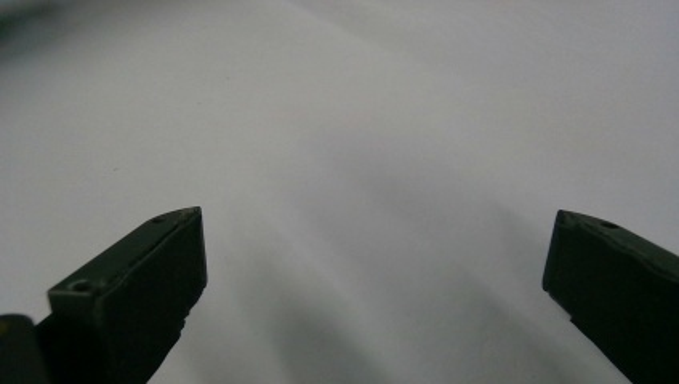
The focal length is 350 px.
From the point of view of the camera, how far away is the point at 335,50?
192 millimetres

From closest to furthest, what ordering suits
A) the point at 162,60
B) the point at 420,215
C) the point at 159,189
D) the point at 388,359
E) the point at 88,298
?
the point at 88,298, the point at 388,359, the point at 420,215, the point at 159,189, the point at 162,60

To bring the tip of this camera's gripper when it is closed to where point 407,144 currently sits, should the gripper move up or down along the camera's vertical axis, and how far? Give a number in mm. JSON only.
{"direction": "up", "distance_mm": 27}

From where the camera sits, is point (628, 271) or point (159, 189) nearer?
point (628, 271)

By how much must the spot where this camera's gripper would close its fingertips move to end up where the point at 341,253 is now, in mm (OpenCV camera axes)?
(-8, 15, 12)

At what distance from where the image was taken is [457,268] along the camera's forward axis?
0.381 ft

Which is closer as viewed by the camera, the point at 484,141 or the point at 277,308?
the point at 277,308

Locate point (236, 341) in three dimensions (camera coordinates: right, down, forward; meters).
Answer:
(-0.033, 0.048, 0.111)

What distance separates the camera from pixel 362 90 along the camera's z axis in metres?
0.171

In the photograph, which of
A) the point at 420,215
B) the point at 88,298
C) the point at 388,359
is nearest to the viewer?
the point at 88,298

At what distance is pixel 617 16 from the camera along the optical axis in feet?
0.592

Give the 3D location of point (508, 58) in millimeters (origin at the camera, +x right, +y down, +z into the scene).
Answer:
(84, -66, 172)

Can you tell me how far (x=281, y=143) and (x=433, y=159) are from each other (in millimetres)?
67

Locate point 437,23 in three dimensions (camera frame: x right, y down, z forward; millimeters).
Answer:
(56, -95, 195)

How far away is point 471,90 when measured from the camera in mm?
162

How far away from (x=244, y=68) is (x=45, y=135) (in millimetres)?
109

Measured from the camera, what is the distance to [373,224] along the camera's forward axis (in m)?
0.129

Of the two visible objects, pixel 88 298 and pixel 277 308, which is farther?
pixel 277 308

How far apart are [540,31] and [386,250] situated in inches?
5.88

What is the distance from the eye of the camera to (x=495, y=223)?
0.405 feet

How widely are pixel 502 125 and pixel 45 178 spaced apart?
0.210m

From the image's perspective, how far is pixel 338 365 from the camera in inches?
4.08

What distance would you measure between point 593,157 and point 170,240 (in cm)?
14.9

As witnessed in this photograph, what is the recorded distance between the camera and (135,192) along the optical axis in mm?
151

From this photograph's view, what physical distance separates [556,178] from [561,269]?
0.062 metres

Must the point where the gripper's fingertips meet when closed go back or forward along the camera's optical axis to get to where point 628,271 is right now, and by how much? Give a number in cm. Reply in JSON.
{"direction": "back", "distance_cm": 4.7}

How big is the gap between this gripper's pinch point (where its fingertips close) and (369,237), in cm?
1.7
